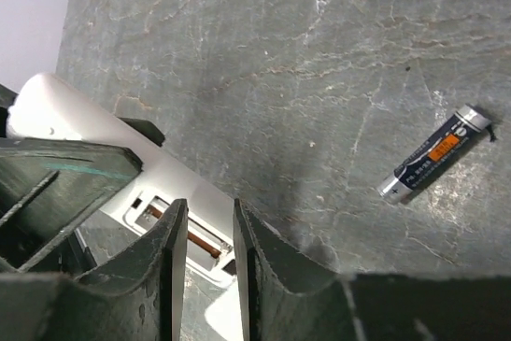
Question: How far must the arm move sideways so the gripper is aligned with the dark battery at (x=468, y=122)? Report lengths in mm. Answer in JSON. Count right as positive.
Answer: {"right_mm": 85}

